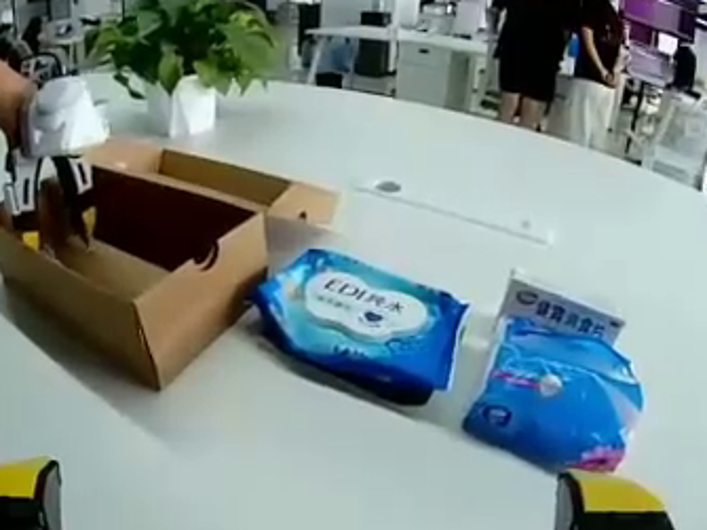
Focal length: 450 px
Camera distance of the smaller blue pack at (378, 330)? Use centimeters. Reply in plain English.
From where the picture was taken, the smaller blue pack at (378, 330) is about 34.5 cm away.
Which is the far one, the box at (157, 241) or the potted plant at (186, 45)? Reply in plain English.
Of the two, the box at (157, 241) and the potted plant at (186, 45), the farther is the potted plant.
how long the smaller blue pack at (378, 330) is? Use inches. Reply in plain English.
The real-world length of the smaller blue pack at (378, 330) comes to approximately 6.6 in.
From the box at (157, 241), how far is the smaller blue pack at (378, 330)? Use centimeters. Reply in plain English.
The 3D distance between the box at (157, 241) and the smaller blue pack at (378, 330) comes to 27.3 cm.
